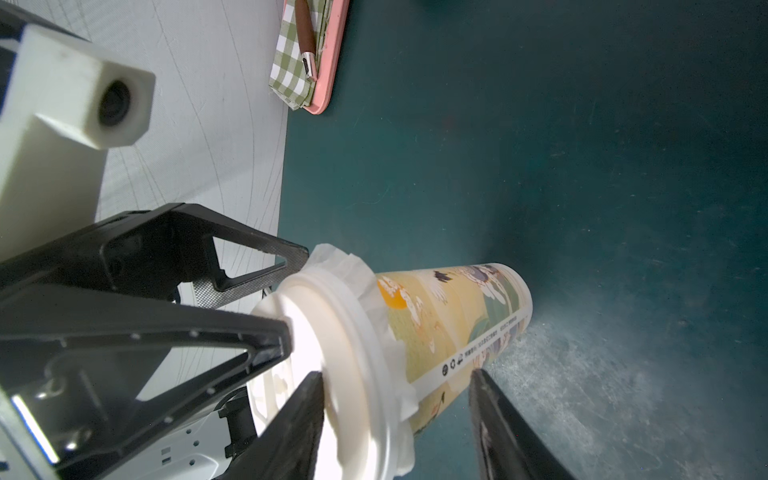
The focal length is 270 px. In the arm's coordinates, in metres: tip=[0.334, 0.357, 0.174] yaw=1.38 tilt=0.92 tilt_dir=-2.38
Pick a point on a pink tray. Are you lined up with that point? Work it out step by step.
Pink tray: at (334, 31)
Spot straight below the gripper: (389, 389)
Gap right in the picture ≈ -0.265 m
Gap up in the picture ≈ 0.333 m
Picture right, in the arm's axes = (cos(yaw), sin(yaw)) = (cos(1.38), sin(1.38)) = (0.190, 0.982)
Picture up, in the arm's axes = (-sin(yaw), cos(yaw)) = (-0.982, 0.190)
Move = gap right × picture right + gap up × picture up = -0.265 × (0.190, 0.982) + 0.333 × (-0.982, 0.190) = (-0.377, -0.197) m
Goal = tip + move = (0.334, 0.357) + (-0.377, -0.197) = (-0.043, 0.160) m
Length of the move = √((-0.377)² + (-0.197)²) = 0.425 m
Lined up (within 0.02 m)? 0.425 ≥ 0.02, so no
